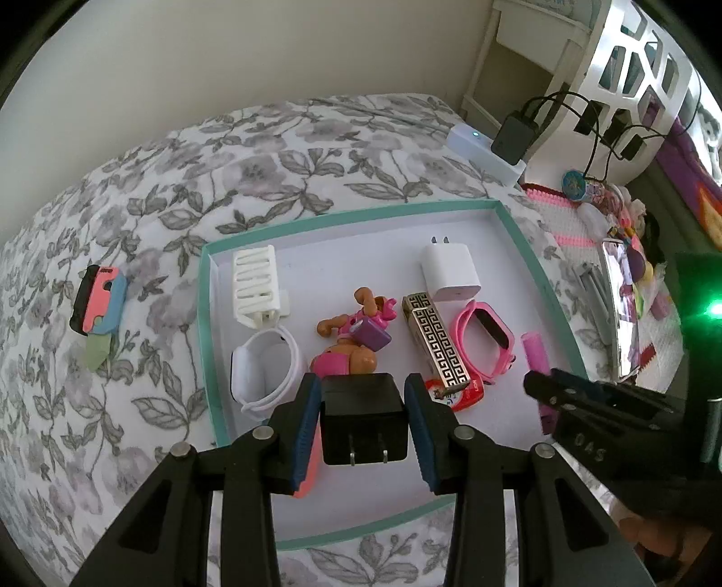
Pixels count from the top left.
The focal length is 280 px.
how far the black plug adapter at pixel <363, 425> from the red tube at pixel <456, 393>
(in cm) Format: JSON -> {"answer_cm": 10.3}
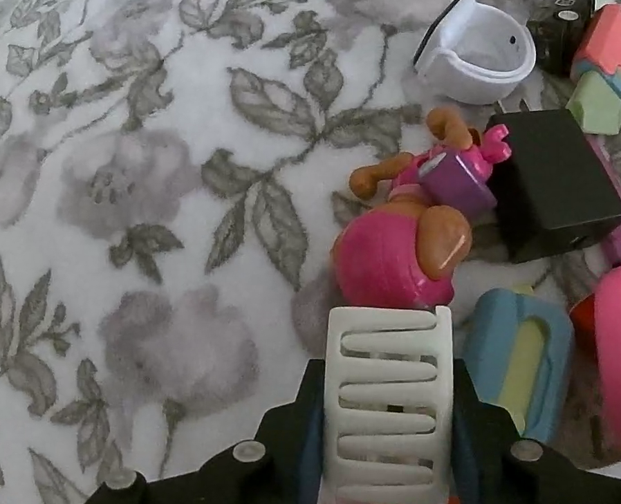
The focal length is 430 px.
how far pixel <527, 388> from the black toy car at pixel <562, 19>
(in cm) Format: JSON -> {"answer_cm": 16.4}
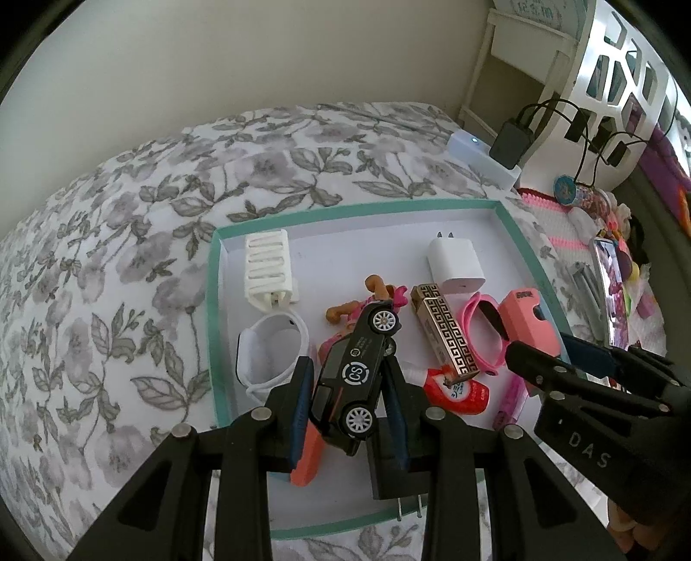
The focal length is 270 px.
how far the white watch at pixel <268, 350> from the patterned lighter at pixel <445, 335>
(in cm) Format: JSON -> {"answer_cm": 12.6}
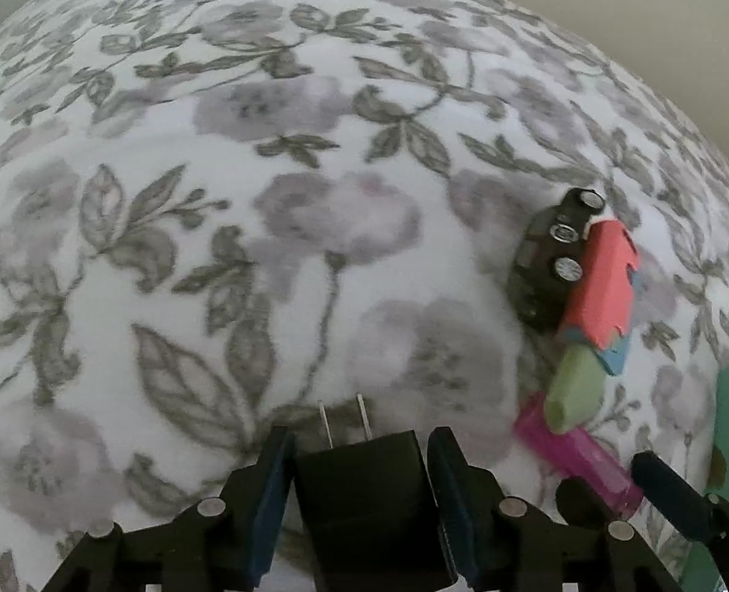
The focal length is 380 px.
how far the pink-and-blue block at pixel <601, 294> from the floral blanket at pixel <176, 227>
(in cm) Format: JSON -> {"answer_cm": 17.7}
